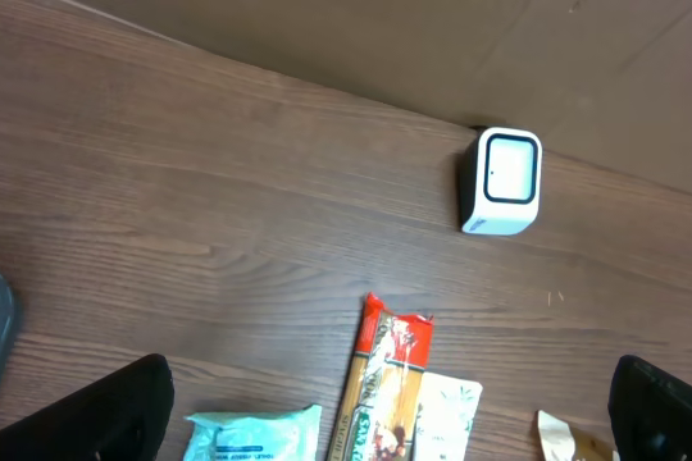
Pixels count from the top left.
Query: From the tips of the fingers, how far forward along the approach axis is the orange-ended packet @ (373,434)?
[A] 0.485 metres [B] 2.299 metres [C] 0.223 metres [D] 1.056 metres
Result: [C]
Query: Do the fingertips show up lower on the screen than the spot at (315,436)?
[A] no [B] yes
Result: [A]
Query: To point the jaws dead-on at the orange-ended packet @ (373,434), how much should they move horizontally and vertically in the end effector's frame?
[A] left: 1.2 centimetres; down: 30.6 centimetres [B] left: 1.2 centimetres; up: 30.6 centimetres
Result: [A]
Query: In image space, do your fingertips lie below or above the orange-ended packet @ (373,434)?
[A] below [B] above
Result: [B]
